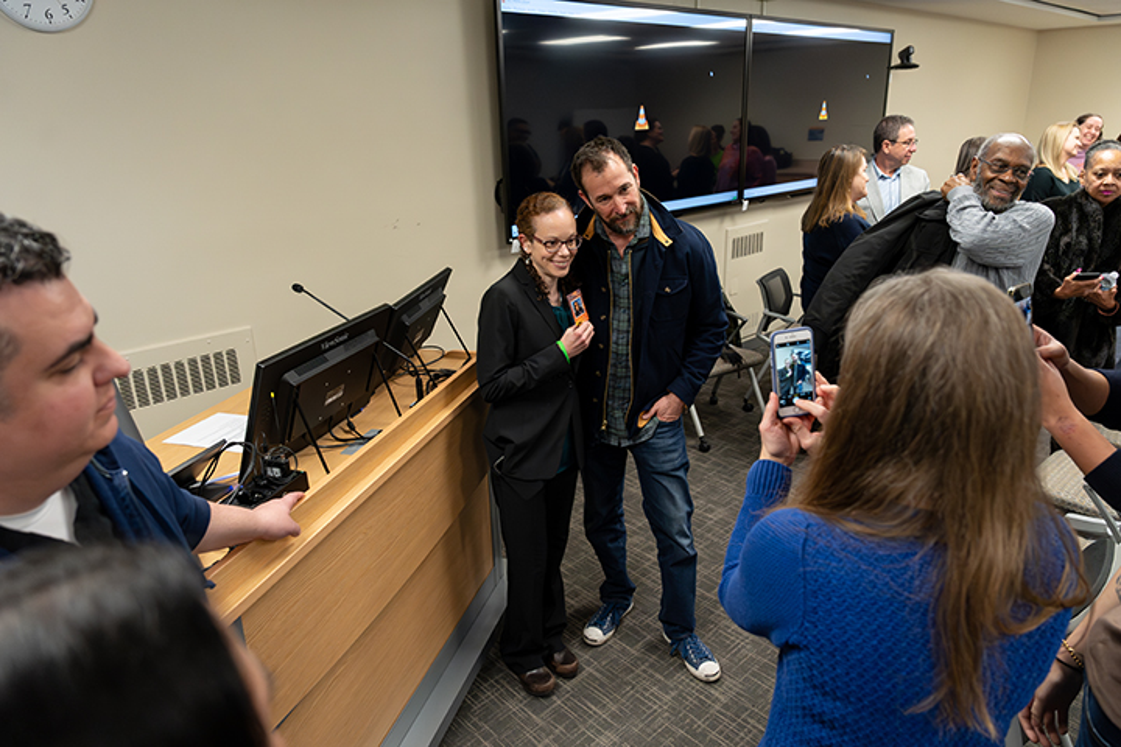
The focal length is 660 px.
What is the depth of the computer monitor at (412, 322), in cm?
209.4
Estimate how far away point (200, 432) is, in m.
2.008
